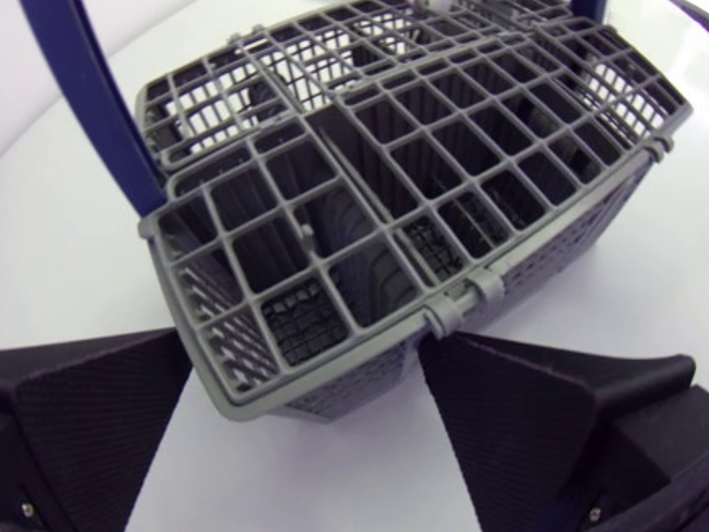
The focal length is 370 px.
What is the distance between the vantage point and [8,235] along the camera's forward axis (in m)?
0.263

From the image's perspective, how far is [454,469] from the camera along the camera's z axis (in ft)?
0.531

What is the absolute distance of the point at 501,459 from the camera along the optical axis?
6.6cm

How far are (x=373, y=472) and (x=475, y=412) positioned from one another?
11.2cm

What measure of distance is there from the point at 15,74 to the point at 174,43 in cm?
25.8

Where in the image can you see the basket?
(425, 170)

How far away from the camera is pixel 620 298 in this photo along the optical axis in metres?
0.190

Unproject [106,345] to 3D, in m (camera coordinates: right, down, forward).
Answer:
(-0.050, 0.018, 0.063)

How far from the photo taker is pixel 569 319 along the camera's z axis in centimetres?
18.9

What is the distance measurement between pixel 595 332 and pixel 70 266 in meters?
0.380

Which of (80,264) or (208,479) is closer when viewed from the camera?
(208,479)

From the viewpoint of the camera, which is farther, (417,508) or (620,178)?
(417,508)

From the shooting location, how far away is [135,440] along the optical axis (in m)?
0.066

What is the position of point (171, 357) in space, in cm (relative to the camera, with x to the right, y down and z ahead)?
(-4.7, 2.5, 8.7)

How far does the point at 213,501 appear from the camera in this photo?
15.9 cm

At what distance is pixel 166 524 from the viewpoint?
0.152 m

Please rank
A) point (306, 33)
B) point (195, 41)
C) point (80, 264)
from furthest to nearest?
1. point (195, 41)
2. point (80, 264)
3. point (306, 33)

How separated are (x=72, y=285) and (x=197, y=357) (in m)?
0.233
